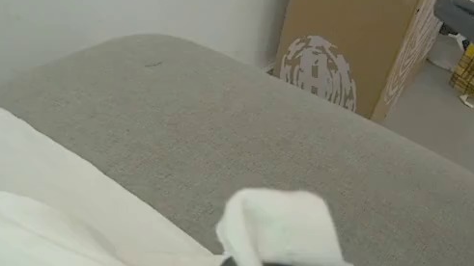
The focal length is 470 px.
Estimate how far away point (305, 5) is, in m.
0.99
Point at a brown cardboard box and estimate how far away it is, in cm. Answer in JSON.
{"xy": [350, 7], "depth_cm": 93.8}
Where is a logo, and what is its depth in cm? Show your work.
Location: (312, 62)
Endpoints: (287, 51), (354, 82)
Span in pixels = sqrt((354 - 287)^2 + (82 - 51)^2) = 74 px
Real span ≈ 17.3 cm
Depth = focal length * real span / span in pixels = 470 * 17.3 / 74 = 109.9 cm
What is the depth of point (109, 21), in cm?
62.8
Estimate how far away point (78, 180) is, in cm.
30.7
